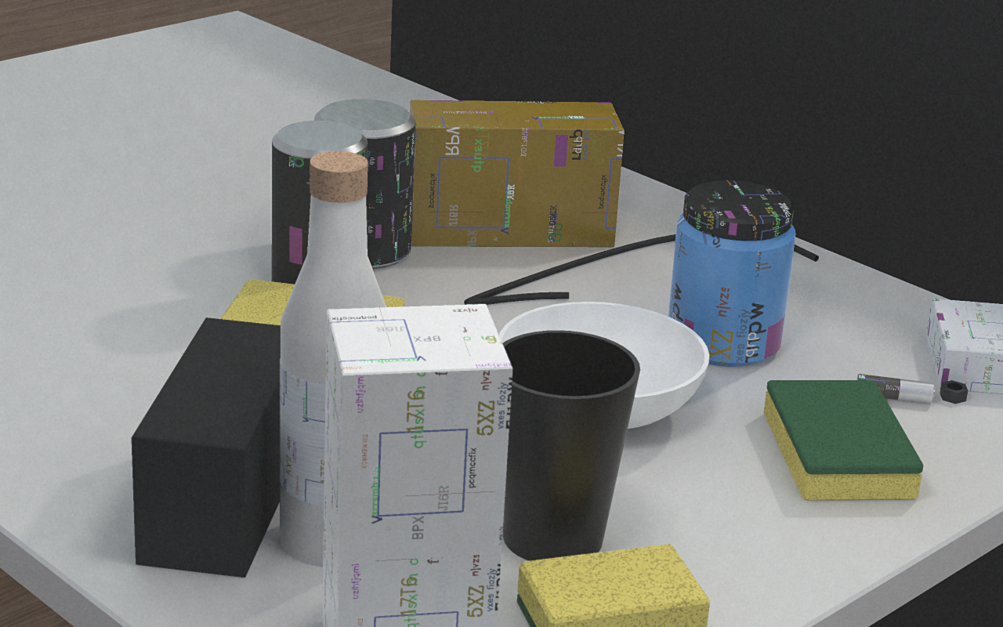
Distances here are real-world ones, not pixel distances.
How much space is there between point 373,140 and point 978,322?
17.45 inches

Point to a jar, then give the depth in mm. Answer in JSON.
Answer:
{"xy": [733, 269], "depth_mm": 1309}

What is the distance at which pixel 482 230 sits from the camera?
59.09 inches

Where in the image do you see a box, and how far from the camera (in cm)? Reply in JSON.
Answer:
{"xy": [211, 453], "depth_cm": 105.3}

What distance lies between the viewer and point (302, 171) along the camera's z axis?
1.34m

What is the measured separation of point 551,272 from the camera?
146.3cm

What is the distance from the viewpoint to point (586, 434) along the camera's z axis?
3.500 feet

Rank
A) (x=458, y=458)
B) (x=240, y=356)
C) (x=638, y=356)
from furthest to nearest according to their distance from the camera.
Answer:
(x=638, y=356)
(x=240, y=356)
(x=458, y=458)

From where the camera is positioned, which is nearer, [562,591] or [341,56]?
[562,591]

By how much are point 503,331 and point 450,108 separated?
278 mm

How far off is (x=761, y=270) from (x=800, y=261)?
0.21m

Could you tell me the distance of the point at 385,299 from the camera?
1348mm

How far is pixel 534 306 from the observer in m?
1.42

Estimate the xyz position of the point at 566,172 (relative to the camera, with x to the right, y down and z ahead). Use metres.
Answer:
(0.049, -0.107, 1.487)

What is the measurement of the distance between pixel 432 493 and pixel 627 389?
16.4 centimetres

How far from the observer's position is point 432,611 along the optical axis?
978mm

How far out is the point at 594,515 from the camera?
43.42 inches

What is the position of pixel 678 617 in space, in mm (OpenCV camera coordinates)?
(93, 161, 1042)

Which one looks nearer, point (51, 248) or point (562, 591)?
point (562, 591)
